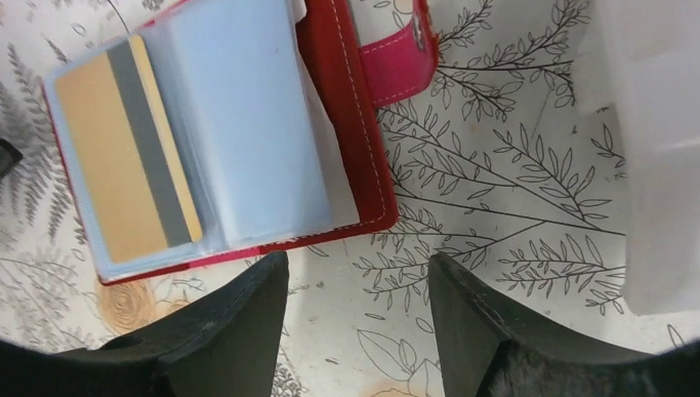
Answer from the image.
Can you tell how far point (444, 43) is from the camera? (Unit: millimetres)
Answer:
142 mm
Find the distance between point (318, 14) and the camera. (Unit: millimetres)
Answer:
151 mm
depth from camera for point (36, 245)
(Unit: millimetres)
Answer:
240 mm
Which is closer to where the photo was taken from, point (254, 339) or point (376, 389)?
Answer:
point (254, 339)
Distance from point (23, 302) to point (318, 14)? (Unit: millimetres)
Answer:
235 mm
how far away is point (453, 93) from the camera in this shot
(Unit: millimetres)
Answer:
143 mm
